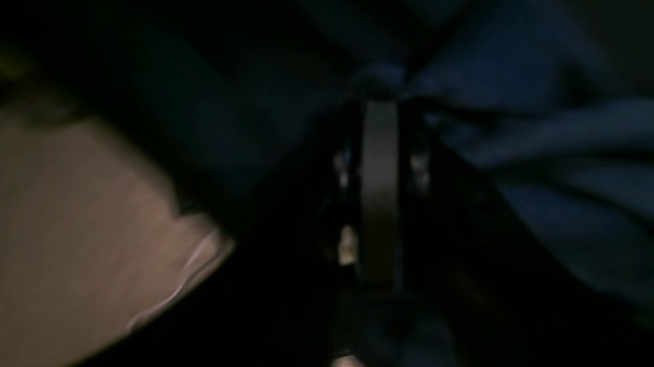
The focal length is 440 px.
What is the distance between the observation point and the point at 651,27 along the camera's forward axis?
0.627 feet

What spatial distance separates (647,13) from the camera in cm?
19.1

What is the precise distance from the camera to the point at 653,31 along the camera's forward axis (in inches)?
7.52

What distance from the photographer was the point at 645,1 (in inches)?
7.53

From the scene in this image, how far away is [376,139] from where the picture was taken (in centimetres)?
9.4
